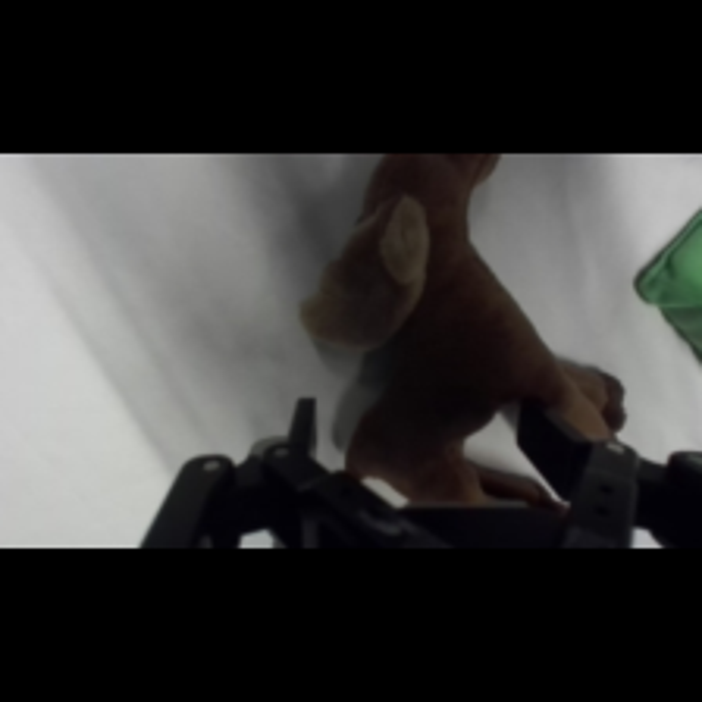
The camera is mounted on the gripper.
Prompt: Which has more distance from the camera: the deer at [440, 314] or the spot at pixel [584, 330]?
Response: the spot at pixel [584, 330]

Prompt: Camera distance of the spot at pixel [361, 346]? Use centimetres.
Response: 14.8 cm

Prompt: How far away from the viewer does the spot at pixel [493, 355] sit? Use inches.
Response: 5.8 in

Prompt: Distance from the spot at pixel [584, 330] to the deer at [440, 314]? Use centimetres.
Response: 10.1 cm

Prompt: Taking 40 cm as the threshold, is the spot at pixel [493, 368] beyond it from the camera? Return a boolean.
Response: false

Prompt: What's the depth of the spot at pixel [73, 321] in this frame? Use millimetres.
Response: 188 mm

